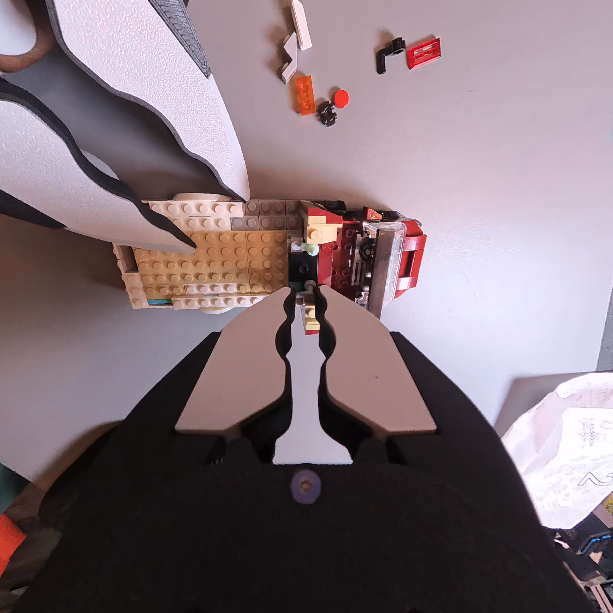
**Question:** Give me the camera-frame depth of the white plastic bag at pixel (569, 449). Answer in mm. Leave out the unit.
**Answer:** 264

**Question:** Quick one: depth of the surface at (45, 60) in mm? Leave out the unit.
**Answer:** 123

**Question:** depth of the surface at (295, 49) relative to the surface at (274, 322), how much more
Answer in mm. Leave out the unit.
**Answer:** 25

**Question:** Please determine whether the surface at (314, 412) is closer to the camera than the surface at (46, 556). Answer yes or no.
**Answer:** yes

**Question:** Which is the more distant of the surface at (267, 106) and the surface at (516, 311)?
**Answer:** surface at (516, 311)

